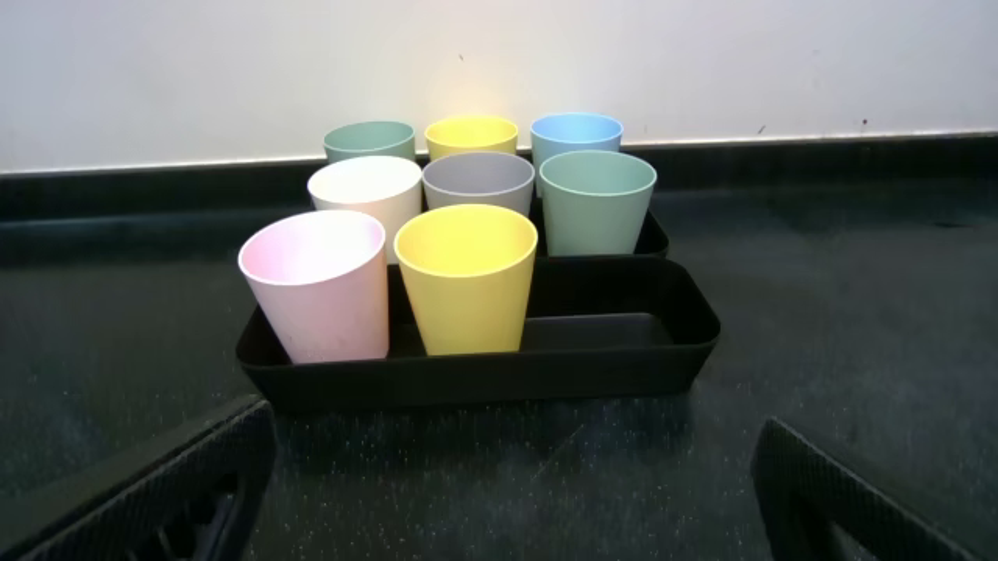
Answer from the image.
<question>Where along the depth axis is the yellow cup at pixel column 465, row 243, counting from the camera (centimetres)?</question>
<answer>30.4 centimetres</answer>
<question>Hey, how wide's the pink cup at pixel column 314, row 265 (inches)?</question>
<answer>2.6 inches</answer>
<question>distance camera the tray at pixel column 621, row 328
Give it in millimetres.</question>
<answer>341 millimetres</answer>
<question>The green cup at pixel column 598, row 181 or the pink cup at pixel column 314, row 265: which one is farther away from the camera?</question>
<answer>The green cup</answer>
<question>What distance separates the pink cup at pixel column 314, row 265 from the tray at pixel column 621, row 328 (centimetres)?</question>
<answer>20.2 centimetres</answer>
